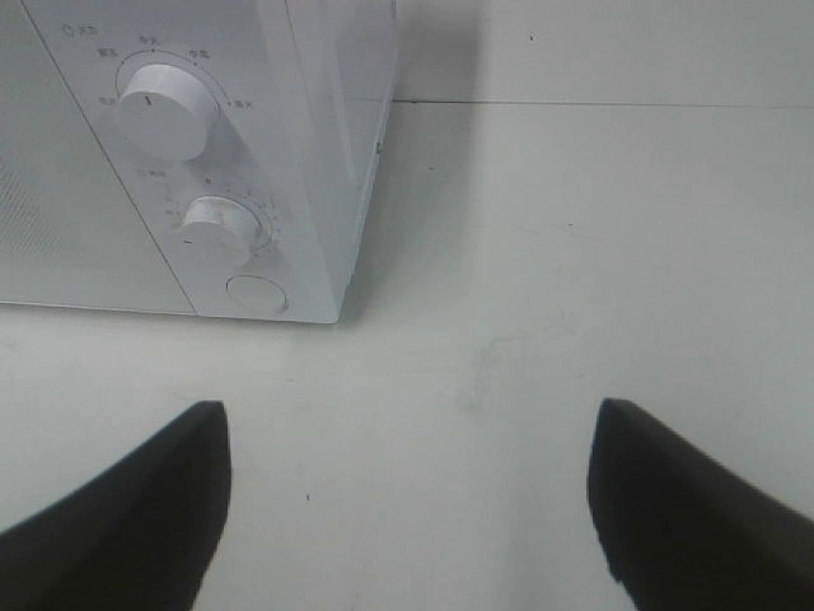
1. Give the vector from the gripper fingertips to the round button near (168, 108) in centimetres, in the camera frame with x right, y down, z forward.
(-9.5, -10.0, 13.3)
